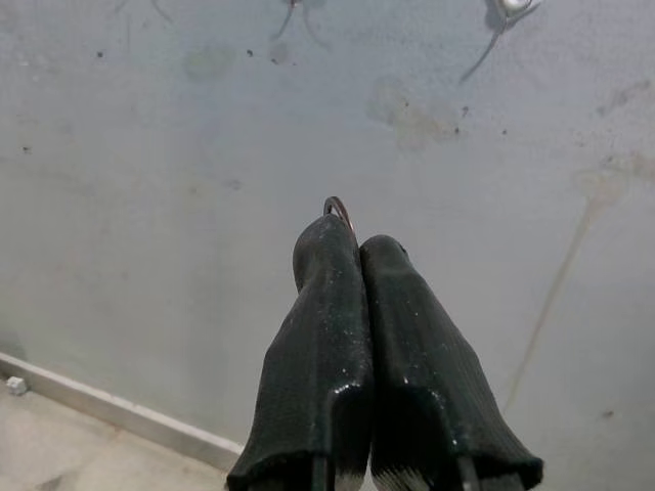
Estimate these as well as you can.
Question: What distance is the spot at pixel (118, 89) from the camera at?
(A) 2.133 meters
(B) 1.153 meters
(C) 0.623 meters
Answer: C

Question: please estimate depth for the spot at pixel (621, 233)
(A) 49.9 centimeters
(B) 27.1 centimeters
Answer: A

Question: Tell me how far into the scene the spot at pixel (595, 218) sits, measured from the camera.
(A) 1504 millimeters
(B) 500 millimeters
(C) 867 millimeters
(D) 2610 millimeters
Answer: B

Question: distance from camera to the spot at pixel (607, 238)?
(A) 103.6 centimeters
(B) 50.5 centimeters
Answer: B

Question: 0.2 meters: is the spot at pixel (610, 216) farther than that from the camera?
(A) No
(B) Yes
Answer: B

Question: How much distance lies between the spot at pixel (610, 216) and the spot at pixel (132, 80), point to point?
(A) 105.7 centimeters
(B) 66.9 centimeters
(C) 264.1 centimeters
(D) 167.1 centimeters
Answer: B

